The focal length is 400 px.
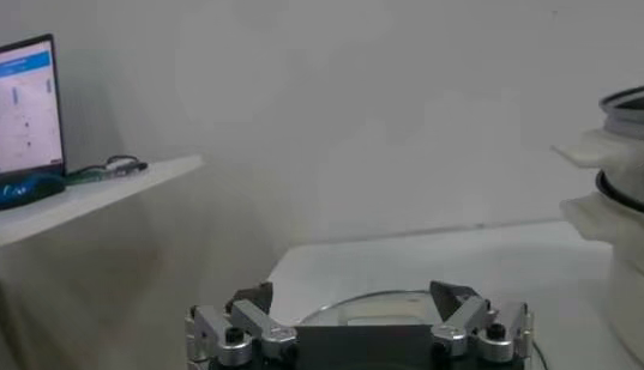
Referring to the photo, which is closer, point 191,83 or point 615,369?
point 615,369

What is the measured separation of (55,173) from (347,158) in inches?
20.27

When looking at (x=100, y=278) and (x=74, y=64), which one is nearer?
(x=74, y=64)

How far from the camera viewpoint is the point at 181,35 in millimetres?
719

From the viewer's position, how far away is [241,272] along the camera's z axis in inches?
32.00

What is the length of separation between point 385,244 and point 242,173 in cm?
30.0

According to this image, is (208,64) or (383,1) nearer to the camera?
(383,1)

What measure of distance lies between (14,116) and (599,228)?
907 millimetres

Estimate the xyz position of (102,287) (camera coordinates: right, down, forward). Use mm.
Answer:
(-509, 240, 915)

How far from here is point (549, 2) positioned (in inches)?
22.46

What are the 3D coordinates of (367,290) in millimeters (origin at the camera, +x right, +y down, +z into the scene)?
(63, 145, 536)

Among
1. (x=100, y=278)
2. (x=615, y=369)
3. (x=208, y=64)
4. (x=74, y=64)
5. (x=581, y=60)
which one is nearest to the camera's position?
(x=615, y=369)

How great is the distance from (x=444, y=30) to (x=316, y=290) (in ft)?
1.453

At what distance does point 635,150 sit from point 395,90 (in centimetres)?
42.1

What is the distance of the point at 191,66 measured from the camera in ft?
2.392

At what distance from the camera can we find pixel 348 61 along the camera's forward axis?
66.0 centimetres

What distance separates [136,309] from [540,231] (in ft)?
2.806

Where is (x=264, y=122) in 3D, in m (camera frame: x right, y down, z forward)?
(-0.104, -0.112, 0.721)

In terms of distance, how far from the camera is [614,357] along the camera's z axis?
33.8 cm

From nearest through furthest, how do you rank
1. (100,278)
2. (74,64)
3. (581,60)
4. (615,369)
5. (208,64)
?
(615,369), (581,60), (208,64), (74,64), (100,278)

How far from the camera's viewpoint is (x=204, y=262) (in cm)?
82.8

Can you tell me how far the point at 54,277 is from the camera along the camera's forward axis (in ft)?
3.100

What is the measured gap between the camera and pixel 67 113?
2.688 feet
